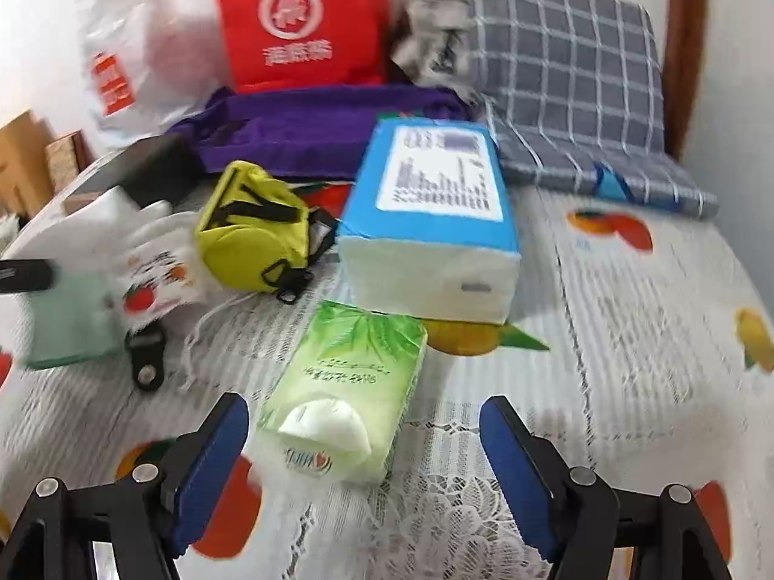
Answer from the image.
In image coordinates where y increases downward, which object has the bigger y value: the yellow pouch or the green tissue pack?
the green tissue pack
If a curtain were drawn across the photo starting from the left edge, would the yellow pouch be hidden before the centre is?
yes
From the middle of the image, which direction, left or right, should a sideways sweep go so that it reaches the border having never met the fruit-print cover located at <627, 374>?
left
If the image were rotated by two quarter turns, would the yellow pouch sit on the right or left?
right
